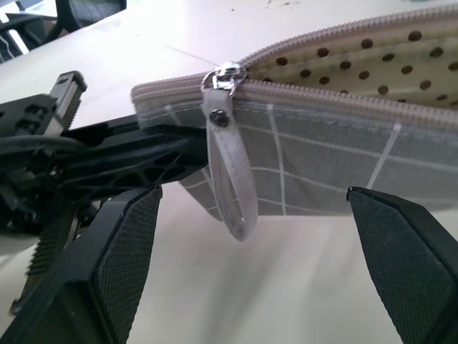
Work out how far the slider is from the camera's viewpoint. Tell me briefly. The depth of the slider is 9.9 cm.
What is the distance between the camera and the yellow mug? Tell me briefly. I don't see any yellow mug in this image.
